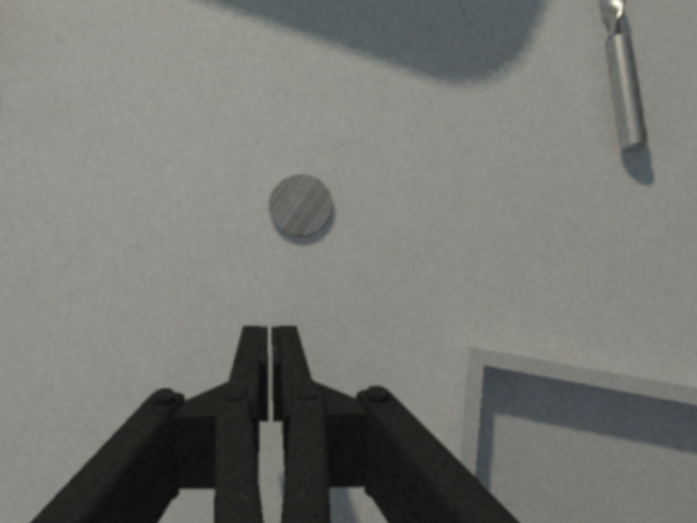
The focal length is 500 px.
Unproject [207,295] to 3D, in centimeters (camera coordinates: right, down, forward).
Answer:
(-5.1, 1.2, 17.4)

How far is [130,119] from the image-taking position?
0.182 m

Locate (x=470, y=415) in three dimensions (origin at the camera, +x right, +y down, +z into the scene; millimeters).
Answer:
(34, 44, 161)

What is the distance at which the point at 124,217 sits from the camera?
0.177 m

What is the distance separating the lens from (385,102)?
0.615ft

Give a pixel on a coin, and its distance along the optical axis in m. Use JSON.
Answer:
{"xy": [300, 206], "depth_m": 0.178}

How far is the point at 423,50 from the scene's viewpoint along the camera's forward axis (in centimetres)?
19.1

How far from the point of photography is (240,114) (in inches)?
7.27

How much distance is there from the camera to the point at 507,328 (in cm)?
17.7

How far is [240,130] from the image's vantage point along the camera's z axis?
0.602 feet

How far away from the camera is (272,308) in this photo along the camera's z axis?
0.174m
